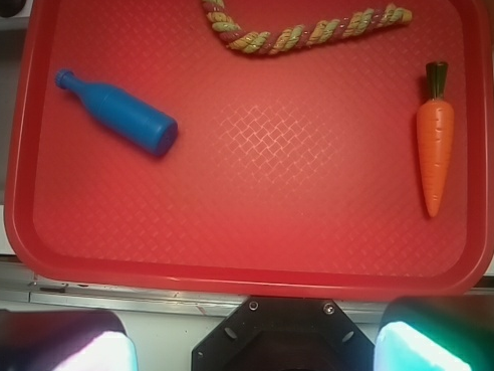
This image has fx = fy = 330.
The span of the blue bottle from edge to edge is 3 cm.
The real-world distance between the carrot located at x=435, y=150 and the blue bottle located at x=118, y=115 is approximately 27 cm.
